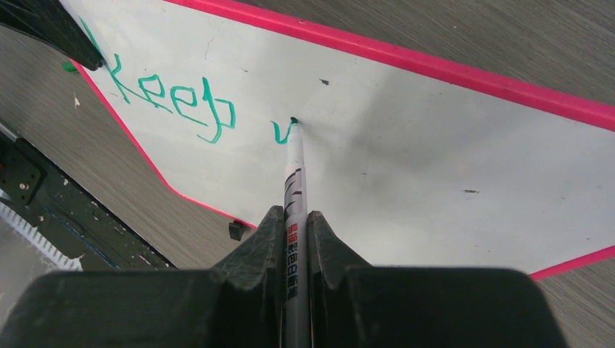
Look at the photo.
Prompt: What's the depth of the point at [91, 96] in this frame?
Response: About 42.6 cm.

